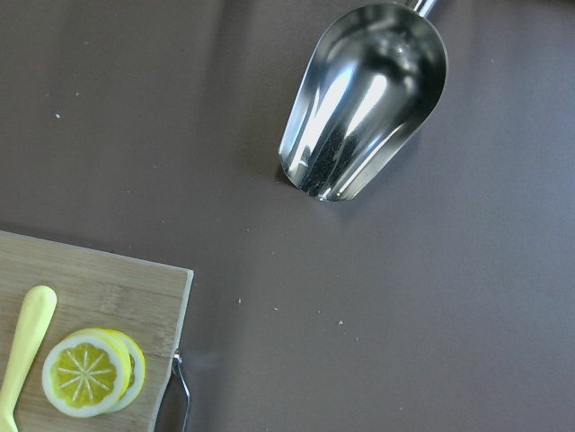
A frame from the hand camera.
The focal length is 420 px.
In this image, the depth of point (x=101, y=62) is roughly 33.3 centimetres.
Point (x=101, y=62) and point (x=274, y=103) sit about 14.2 centimetres from each other.
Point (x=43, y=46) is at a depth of 33.3 centimetres.
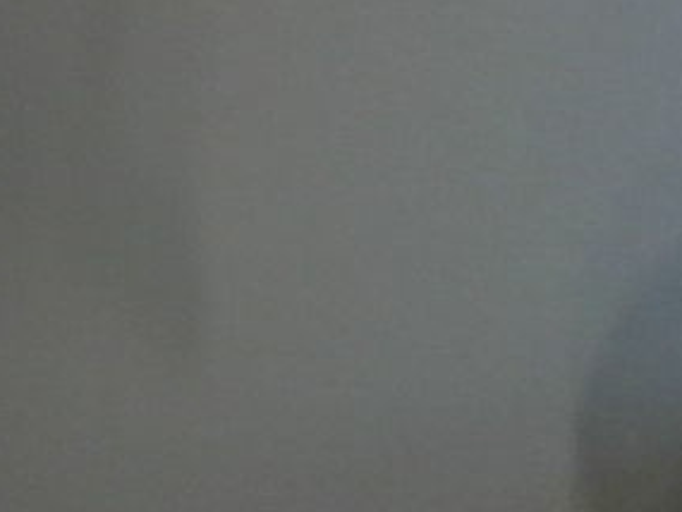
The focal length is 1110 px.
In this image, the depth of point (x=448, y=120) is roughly 25.7 centimetres.
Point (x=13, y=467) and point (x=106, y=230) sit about 5.4 centimetres from each other.
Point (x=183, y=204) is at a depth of 24.4 centimetres.
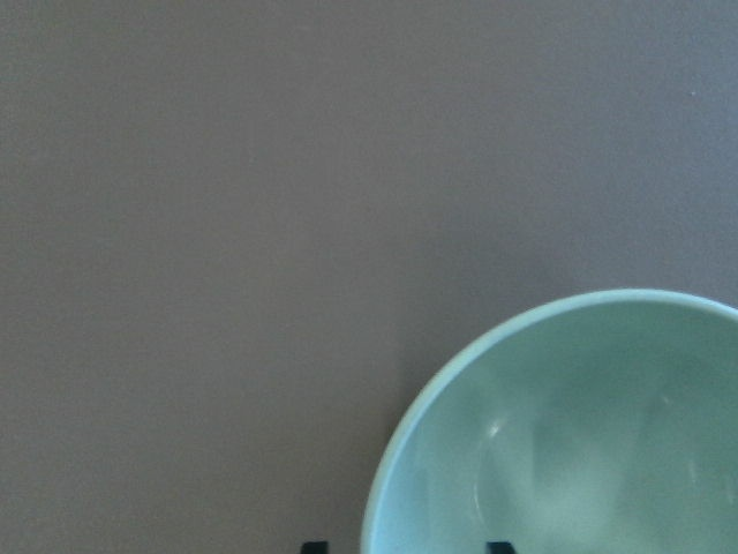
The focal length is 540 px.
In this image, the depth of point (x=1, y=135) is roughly 18.3 centimetres.
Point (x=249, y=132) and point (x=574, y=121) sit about 11.4 centimetres from each other.
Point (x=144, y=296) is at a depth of 18.3 centimetres.
